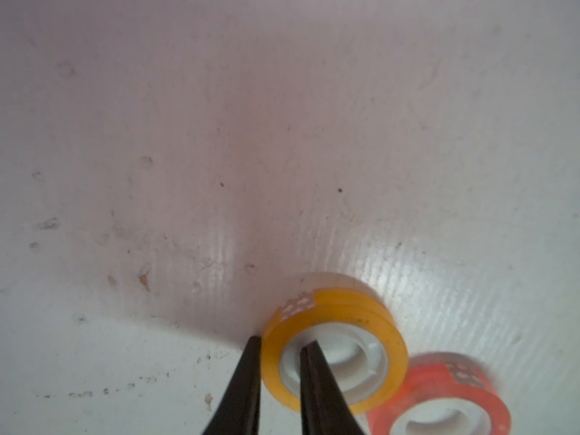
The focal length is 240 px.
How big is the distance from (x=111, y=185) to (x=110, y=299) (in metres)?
0.044

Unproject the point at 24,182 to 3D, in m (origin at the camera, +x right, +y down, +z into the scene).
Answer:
(-0.085, -0.010, 0.073)

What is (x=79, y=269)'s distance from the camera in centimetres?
8.5

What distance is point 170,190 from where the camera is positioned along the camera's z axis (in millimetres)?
75

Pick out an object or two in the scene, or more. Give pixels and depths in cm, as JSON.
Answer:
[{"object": "orange tape roll", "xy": [364, 320], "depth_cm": 8.7}, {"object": "red roll", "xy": [458, 395], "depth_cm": 9.7}]

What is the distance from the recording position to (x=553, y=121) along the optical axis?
0.068 m

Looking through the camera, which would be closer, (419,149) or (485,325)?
(419,149)

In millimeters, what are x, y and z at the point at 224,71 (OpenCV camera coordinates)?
(-18, -36, 63)

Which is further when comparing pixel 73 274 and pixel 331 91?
pixel 73 274

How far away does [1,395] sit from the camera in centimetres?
11.0

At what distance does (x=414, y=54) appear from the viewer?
0.062 meters

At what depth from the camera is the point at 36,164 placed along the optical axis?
0.234 ft

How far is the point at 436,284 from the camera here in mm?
87

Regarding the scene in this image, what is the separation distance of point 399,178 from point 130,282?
9.8 cm

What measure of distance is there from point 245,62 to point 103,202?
2.38 inches

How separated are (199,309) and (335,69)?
0.287 ft

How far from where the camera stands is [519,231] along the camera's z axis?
7.9 centimetres

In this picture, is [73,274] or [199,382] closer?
[73,274]
